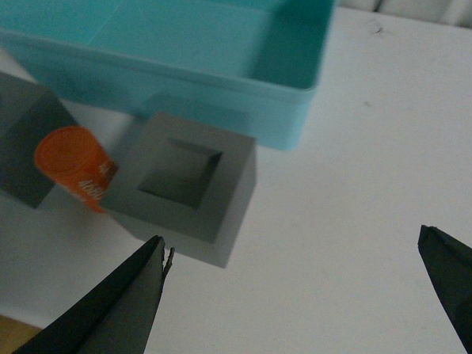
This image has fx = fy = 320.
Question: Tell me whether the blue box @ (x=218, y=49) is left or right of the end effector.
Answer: Left

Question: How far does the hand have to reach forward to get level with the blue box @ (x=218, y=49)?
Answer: 35.9 cm

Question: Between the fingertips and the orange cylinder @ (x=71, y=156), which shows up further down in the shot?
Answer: The fingertips

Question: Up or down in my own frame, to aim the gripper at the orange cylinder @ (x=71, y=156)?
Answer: Down

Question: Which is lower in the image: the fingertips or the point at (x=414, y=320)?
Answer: The point at (x=414, y=320)

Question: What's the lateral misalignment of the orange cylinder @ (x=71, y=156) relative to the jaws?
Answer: Left 14.8 cm

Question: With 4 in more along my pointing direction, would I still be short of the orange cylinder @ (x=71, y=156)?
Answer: Yes

